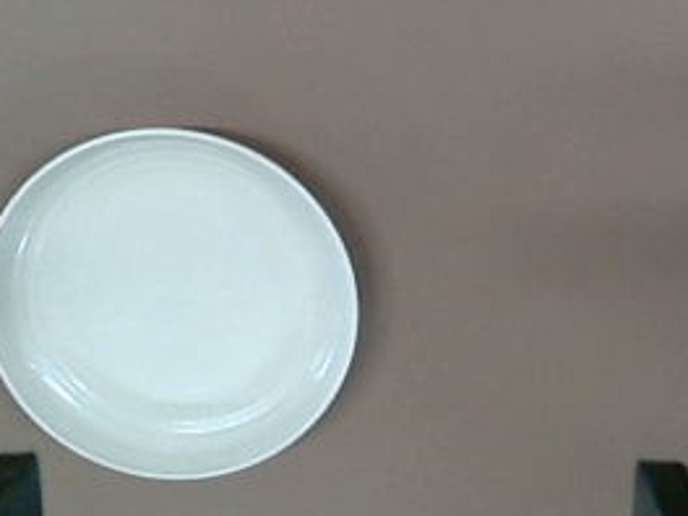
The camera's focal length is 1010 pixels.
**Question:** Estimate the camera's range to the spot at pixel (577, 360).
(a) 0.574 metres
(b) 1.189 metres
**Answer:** (a) 0.574 metres

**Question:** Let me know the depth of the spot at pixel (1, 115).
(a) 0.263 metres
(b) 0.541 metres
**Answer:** (b) 0.541 metres

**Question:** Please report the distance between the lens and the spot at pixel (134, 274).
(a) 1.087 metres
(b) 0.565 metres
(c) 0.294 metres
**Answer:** (b) 0.565 metres

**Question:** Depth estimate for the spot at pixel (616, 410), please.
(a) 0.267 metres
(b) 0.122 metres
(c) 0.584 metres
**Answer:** (c) 0.584 metres

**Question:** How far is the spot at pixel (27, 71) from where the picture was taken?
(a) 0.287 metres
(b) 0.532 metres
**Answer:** (b) 0.532 metres

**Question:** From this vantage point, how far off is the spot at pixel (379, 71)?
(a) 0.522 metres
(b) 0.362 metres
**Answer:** (a) 0.522 metres

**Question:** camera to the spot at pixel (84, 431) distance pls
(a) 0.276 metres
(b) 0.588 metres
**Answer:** (b) 0.588 metres

